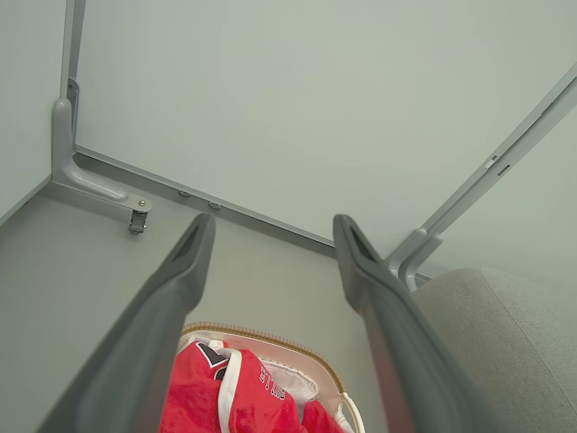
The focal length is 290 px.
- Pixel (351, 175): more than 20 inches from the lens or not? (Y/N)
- Y.
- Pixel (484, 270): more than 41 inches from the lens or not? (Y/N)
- N.
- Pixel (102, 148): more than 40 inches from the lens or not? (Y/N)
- N.
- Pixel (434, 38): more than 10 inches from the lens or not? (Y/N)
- Y.
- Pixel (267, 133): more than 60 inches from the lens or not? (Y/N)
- N.
